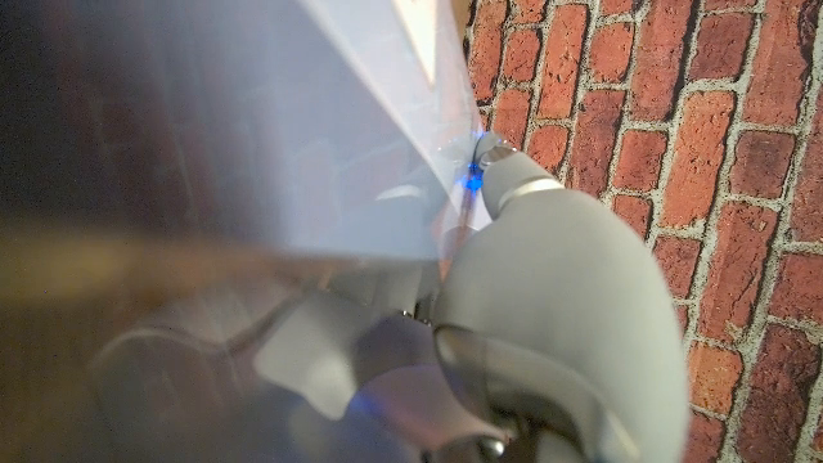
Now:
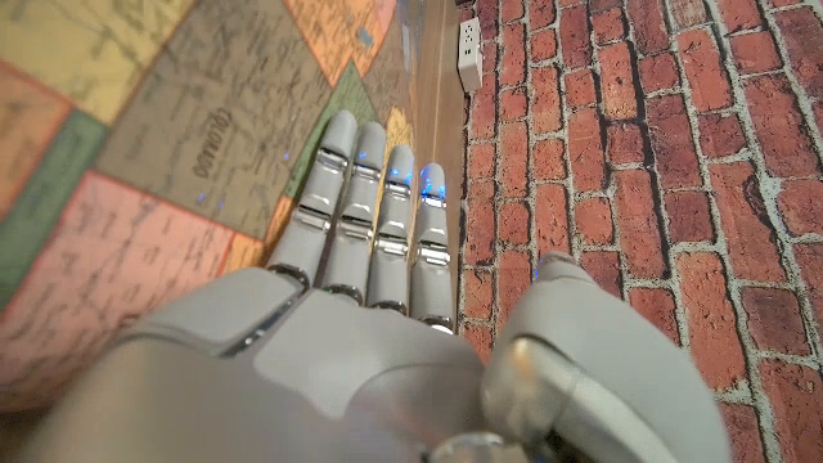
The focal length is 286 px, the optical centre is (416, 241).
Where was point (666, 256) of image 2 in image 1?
[677, 96]
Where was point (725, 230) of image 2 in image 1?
[755, 65]
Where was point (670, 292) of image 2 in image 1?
[666, 135]
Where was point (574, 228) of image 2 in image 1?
[586, 62]
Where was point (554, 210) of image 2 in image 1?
[570, 39]
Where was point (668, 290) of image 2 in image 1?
[664, 133]
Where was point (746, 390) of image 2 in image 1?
[700, 227]
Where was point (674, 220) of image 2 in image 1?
[702, 52]
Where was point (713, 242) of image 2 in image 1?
[735, 79]
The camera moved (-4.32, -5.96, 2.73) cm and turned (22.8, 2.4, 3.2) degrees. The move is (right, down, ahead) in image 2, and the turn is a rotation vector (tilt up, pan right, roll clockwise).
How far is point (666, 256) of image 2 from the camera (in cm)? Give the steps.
Match in image 1: (677, 96)
Lens distortion: small, but non-square pixels can throw off triangulation
Depth by eye ~ 46.4 cm
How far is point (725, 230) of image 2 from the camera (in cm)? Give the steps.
Match in image 1: (755, 65)
Lens distortion: small, but non-square pixels can throw off triangulation
Depth by eye ~ 44.7 cm
